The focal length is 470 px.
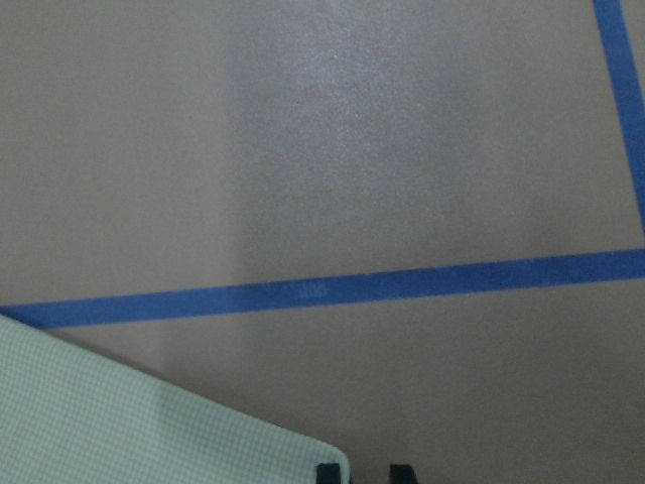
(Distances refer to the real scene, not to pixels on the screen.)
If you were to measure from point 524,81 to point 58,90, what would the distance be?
182mm

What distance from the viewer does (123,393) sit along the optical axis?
0.162 meters

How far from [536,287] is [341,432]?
8.1 centimetres

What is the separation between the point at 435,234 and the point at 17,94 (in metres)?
0.177

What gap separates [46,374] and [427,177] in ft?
0.500

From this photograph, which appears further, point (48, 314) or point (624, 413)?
point (48, 314)

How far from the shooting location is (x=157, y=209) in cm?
17.4

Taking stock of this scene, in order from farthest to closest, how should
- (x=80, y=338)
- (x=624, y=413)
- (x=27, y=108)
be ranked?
(x=27, y=108), (x=80, y=338), (x=624, y=413)

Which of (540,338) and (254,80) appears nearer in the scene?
(540,338)

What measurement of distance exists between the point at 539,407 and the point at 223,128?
0.148 m

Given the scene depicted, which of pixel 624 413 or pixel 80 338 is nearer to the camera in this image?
pixel 624 413

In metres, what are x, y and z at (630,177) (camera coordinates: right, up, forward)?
(0.106, 0.022, 0.160)

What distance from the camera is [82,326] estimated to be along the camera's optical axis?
0.169 metres

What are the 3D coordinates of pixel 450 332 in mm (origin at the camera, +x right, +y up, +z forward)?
(43, -31, 156)

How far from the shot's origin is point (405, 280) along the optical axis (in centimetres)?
16.1

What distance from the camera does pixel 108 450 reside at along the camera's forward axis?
15.9cm

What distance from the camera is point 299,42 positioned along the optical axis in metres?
0.182

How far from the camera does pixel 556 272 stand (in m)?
0.157

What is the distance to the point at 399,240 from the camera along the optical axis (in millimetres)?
164

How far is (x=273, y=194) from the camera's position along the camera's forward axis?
17.1cm

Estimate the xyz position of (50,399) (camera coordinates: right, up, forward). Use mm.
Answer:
(-96, -56, 164)

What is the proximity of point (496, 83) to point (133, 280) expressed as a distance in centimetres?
15.1

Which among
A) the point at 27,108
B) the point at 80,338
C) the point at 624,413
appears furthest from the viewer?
the point at 27,108
